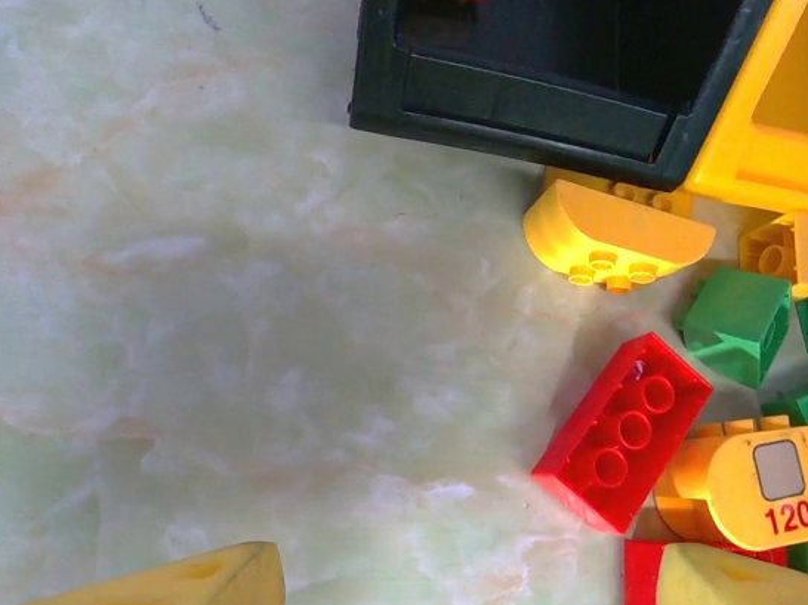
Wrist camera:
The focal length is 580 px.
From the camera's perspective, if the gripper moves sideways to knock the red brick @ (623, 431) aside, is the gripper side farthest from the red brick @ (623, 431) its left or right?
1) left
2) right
1
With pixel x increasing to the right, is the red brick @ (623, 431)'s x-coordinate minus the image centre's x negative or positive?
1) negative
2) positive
2
